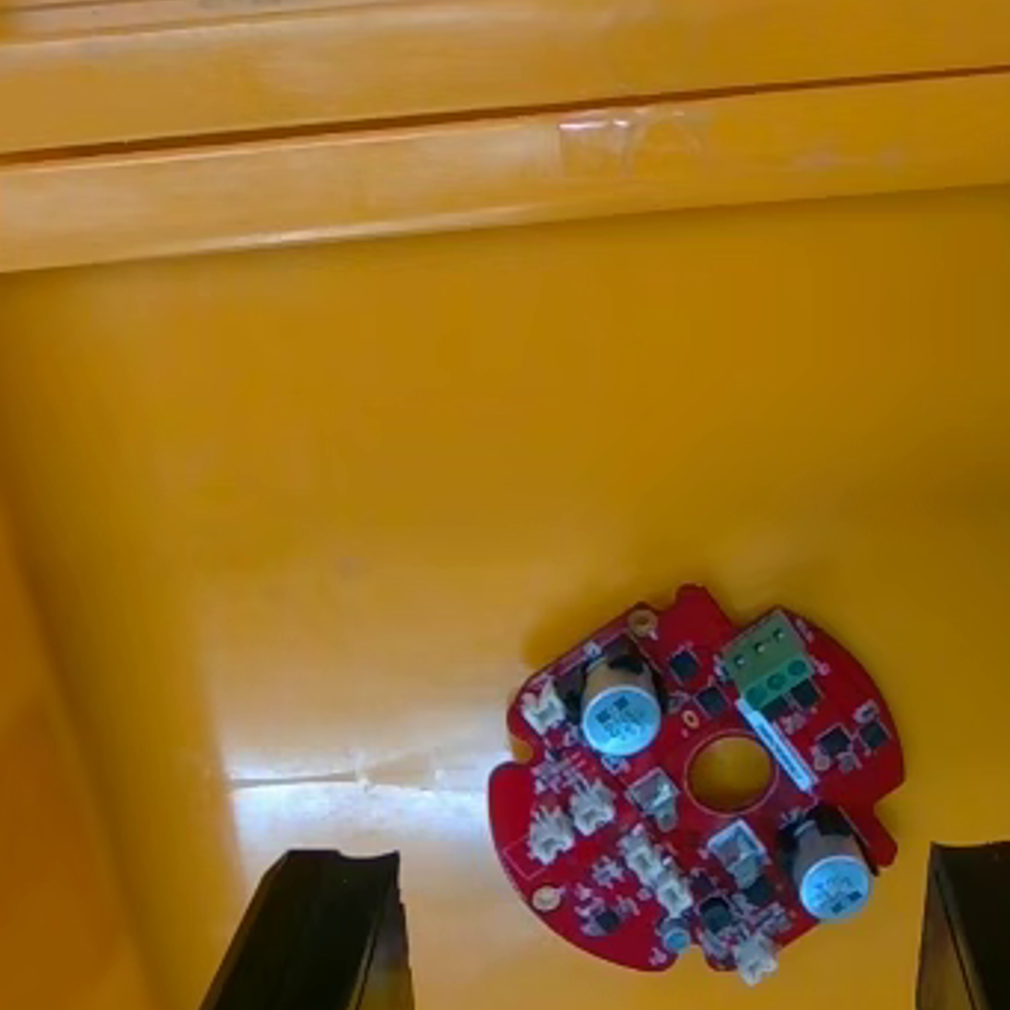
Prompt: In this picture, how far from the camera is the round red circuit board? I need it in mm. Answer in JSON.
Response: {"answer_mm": 256}

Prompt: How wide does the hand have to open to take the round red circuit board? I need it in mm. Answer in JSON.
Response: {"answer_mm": 91}

